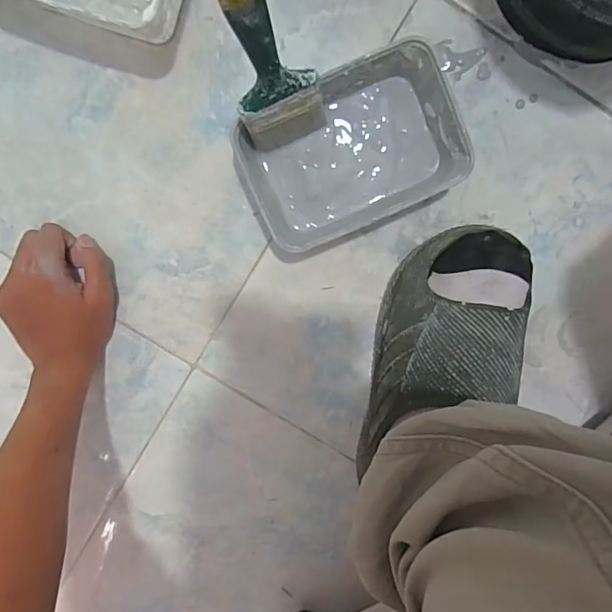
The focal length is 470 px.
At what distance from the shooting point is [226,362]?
0.461 m

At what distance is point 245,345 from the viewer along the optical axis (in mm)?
458

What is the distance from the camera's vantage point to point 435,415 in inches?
9.27

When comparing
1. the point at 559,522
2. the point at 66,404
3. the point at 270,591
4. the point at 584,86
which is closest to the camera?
the point at 559,522

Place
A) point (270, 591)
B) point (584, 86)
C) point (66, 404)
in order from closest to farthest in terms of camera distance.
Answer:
point (66, 404)
point (584, 86)
point (270, 591)

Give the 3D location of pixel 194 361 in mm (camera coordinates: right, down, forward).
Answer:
(-108, 54, 461)

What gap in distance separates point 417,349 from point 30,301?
0.330 meters

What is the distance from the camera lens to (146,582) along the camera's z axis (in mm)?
502

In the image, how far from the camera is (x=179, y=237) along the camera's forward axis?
0.440 meters

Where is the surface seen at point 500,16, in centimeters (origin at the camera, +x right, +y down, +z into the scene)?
(16.6, -24.7, 40.4)

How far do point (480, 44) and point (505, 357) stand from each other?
0.267m

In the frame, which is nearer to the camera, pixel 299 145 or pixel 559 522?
pixel 559 522

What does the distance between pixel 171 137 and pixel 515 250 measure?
311 mm

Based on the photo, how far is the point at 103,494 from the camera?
0.486m

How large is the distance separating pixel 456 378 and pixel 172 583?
37.8cm

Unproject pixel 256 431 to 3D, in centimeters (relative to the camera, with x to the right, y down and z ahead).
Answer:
(-4.9, 12.5, 47.0)

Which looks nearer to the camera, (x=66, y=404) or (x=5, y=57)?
(x=66, y=404)

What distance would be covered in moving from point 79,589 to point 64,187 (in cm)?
41.3

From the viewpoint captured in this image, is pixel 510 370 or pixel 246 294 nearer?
pixel 510 370

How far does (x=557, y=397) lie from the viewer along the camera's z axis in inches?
18.02

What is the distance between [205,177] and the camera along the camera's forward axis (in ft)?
1.405

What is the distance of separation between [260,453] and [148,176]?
0.286 m

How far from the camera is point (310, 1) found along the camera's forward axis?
0.406 meters
